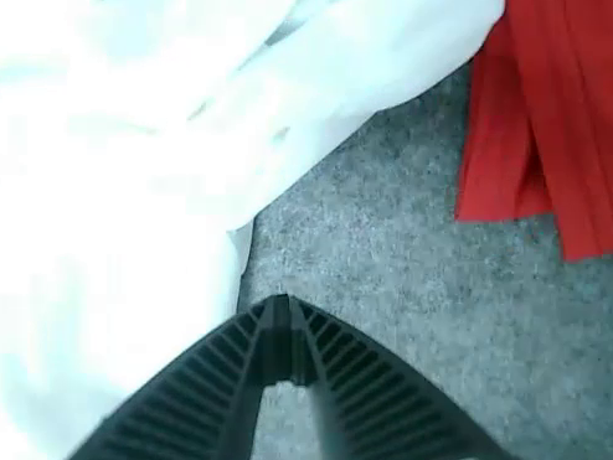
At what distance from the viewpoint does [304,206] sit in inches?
7.40

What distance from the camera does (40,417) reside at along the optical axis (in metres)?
0.159

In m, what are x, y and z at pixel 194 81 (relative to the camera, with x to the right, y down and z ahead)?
(-0.026, -0.035, 0.130)

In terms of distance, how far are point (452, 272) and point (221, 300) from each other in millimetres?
78

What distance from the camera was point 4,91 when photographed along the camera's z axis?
0.138 meters

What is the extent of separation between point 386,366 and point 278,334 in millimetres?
26

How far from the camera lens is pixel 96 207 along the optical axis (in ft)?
0.490

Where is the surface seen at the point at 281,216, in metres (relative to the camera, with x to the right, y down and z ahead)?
(-0.009, -0.005, 0.189)

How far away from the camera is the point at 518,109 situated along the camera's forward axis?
0.568 ft

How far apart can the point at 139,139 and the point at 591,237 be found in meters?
0.143

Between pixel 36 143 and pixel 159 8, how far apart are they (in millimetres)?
47

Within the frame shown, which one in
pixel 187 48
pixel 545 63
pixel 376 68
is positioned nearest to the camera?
pixel 187 48

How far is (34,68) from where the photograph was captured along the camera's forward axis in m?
0.135

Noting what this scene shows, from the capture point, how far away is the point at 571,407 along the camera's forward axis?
201 mm

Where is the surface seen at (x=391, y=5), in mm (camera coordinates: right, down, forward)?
(22, -59, 145)

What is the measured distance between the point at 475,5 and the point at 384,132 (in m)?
0.050

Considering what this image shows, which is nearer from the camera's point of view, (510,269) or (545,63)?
(545,63)

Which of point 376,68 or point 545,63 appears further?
point 545,63

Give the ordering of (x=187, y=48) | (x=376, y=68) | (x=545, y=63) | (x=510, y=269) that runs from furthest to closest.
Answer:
(x=510, y=269)
(x=545, y=63)
(x=376, y=68)
(x=187, y=48)

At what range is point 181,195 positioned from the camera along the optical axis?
14.8 centimetres

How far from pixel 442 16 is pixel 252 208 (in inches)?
2.89

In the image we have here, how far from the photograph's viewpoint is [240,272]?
0.185 metres

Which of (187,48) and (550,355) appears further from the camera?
(550,355)
